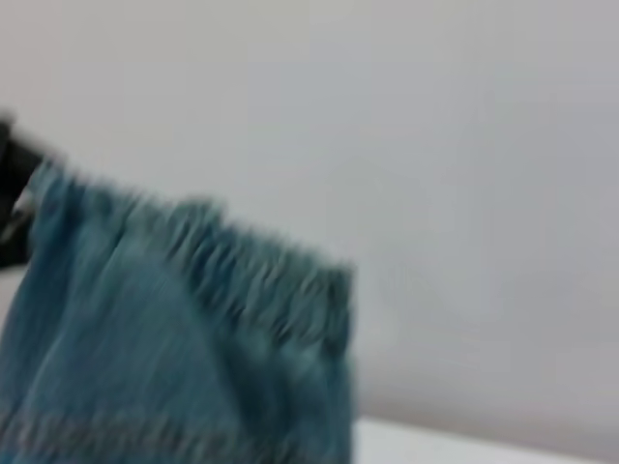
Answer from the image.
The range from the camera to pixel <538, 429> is 18 inches.
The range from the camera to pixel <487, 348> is 18 inches.
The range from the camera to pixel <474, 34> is 15 inches.
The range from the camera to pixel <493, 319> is 17 inches.
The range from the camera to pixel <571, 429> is 17 inches.
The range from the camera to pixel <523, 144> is 15 inches.
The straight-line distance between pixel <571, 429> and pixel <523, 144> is 8 inches.
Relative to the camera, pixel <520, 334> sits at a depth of 17 inches.
